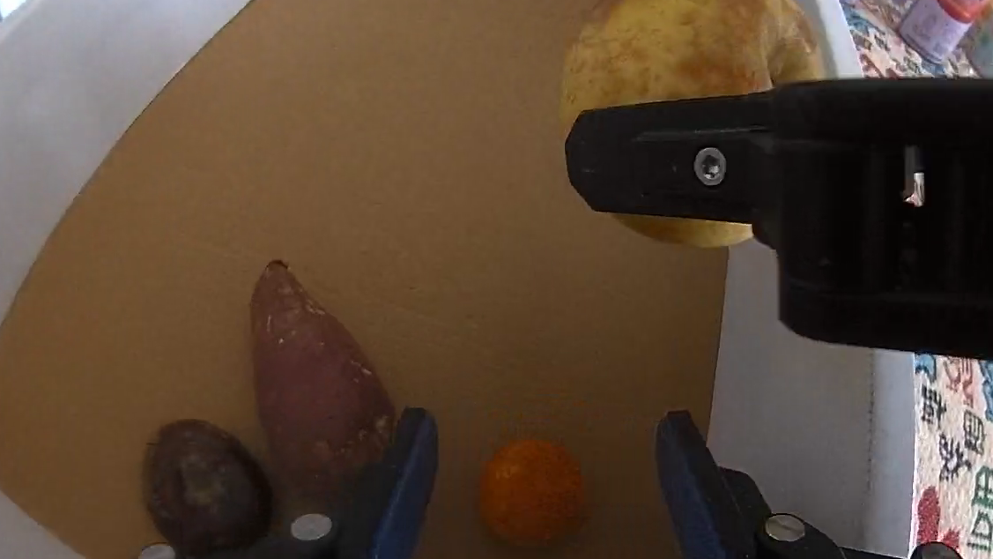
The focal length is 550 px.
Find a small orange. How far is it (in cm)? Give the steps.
Pixel: (534, 491)
Opposite edges: (479, 494), (587, 494)
Size in the image = 587 - 479 = 108 px
True size ≈ 3.2 cm
Depth = focal length × true size / size in the image = 550 × 3.2 / 108 = 16.3 cm
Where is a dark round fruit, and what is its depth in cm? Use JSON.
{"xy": [203, 485], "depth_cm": 12.4}
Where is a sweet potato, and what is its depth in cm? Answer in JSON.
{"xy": [318, 370], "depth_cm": 14.0}
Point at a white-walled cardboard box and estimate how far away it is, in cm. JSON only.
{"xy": [111, 35], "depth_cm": 16.2}
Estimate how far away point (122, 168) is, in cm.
19.0
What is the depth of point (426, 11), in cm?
27.3
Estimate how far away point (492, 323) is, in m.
0.192
